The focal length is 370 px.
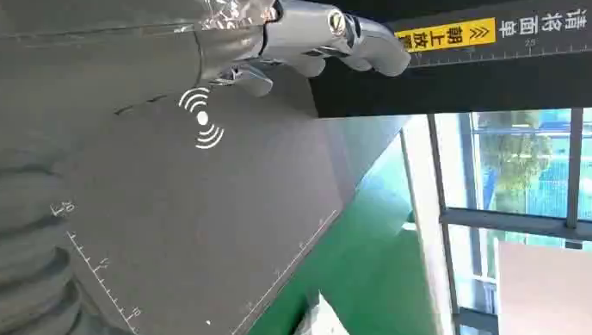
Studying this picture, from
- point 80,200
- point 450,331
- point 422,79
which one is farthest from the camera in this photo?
point 450,331

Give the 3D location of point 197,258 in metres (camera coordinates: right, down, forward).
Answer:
(-0.084, 0.078, 0.322)

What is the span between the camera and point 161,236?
292 millimetres

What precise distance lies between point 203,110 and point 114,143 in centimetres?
8.3

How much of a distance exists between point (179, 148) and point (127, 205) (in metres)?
0.060

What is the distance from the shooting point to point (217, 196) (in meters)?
0.339

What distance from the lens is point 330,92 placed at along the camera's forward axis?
1.418 ft

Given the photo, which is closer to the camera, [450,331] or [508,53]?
[508,53]

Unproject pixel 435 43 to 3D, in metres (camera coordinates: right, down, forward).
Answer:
(0.131, -0.116, 0.334)

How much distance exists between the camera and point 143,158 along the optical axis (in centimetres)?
27.9

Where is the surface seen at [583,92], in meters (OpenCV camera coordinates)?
(0.233, -0.061, 0.281)

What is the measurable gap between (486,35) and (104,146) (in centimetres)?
31.4

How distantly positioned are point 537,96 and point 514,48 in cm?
4.7

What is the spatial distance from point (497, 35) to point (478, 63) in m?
0.027

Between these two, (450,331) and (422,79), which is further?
(450,331)

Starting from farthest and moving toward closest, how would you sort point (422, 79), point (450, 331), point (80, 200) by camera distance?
point (450, 331)
point (422, 79)
point (80, 200)

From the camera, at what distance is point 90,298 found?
25.0cm

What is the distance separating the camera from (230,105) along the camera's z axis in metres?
0.348

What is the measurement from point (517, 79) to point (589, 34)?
0.193 ft

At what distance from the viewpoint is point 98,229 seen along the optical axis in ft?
0.834

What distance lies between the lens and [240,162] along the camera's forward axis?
36.1 cm

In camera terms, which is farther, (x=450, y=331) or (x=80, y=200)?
(x=450, y=331)

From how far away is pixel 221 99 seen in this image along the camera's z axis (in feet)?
1.114
